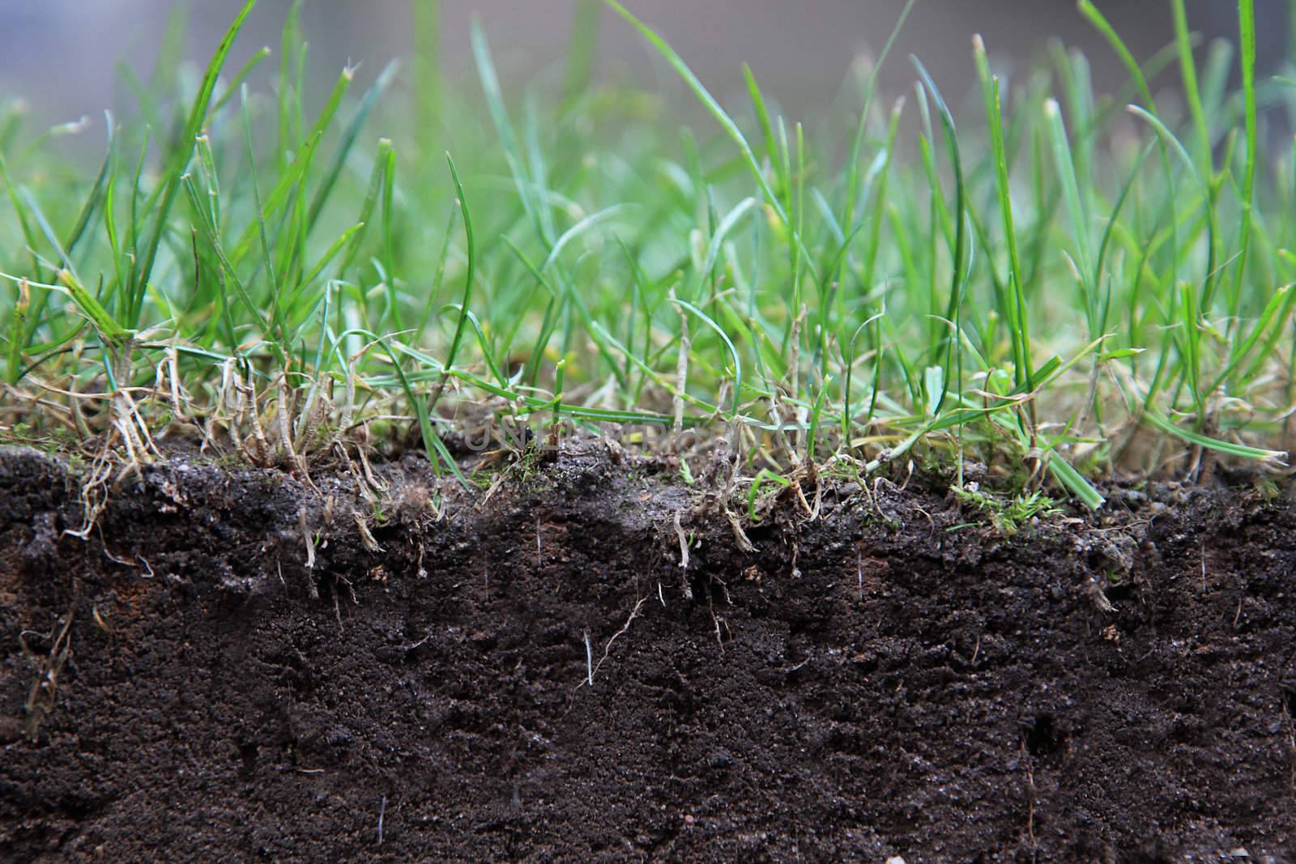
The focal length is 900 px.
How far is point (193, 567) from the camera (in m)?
0.124
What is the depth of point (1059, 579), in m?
0.129
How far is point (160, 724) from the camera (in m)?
0.124
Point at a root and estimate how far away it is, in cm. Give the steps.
Position in the image: (47, 674)
Edges: (31, 740), (68, 610)
Size in the image = sqrt((68 - 31)^2 + (740 - 610)^2) = 135 px
True size ≈ 1.8 cm
Depth = focal length * true size / size in the image = 900 * 1.8 / 135 = 12.0 cm
